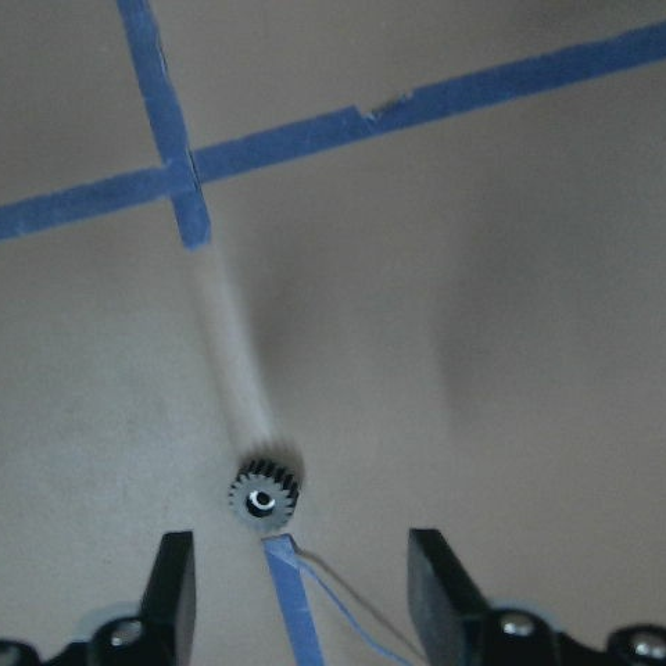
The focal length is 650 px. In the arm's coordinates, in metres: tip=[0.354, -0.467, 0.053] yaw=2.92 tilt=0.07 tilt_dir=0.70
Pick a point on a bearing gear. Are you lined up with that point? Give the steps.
Bearing gear: at (264, 493)
Where the gripper would land: (295, 477)
Gap right in the picture ≈ -0.011 m
Gap up in the picture ≈ -0.006 m
Picture right, in the arm's axes = (cos(yaw), sin(yaw)) = (cos(2.92), sin(2.92)) = (-0.976, 0.220)
Picture up, in the arm's axes = (-sin(yaw), cos(yaw)) = (-0.220, -0.976)
Move = gap right * picture right + gap up * picture up = -0.011 * (-0.976, 0.220) + (-0.006) * (-0.220, -0.976) = (0.012, 0.003) m
New position = tip + move = (0.354, -0.467) + (0.012, 0.003) = (0.366, -0.464) m
Length of the move = sqrt(0.012^2 + 0.003^2) = 0.012 m
Lined up (within 0.02 m)? 0.012 < 0.02, so yes
